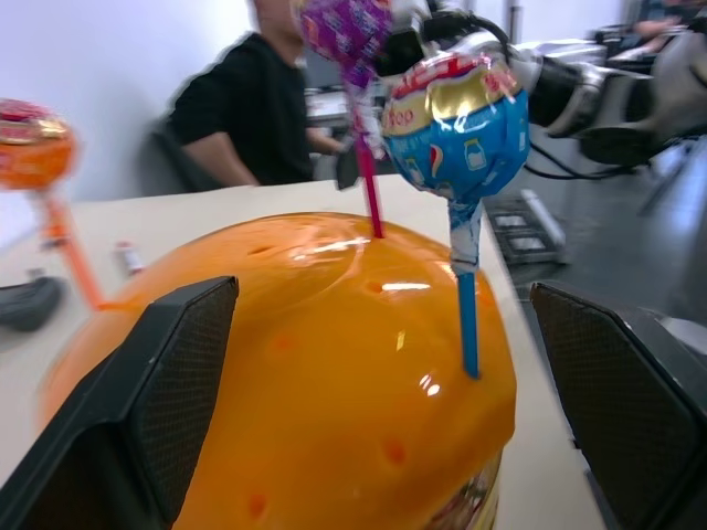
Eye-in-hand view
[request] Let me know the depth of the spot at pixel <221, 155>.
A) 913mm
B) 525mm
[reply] A) 913mm
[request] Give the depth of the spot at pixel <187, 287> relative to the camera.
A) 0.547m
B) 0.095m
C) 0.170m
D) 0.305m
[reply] B) 0.095m
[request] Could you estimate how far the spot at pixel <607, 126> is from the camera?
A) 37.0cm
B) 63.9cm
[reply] A) 37.0cm
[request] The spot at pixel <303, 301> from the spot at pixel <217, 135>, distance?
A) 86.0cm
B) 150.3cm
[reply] A) 86.0cm
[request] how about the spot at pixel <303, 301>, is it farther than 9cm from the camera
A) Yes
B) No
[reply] A) Yes
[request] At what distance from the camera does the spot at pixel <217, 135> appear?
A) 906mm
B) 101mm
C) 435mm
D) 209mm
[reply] A) 906mm
